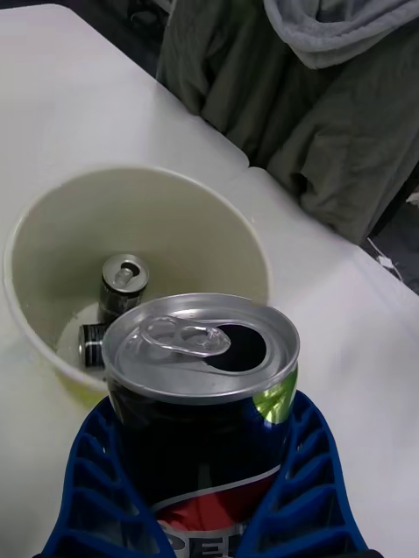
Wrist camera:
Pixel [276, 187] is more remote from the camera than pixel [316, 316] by 5.5 inches.
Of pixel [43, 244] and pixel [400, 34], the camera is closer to pixel [43, 244].
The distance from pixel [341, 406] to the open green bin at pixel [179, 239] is 14.2 inches.
